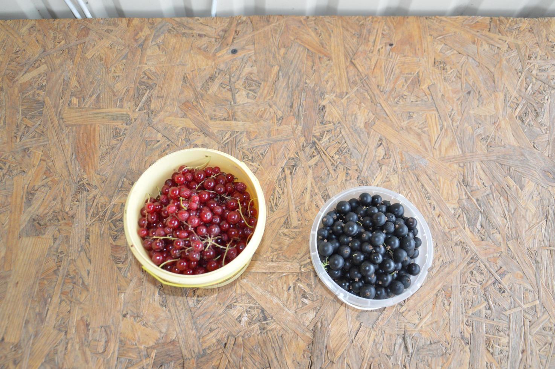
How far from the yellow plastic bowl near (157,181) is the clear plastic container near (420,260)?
~25.8 cm
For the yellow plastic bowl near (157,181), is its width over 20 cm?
No
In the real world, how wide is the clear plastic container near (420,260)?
~11.3 cm
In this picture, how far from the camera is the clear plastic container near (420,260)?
~47.0 cm
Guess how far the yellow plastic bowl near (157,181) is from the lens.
~46.7 cm
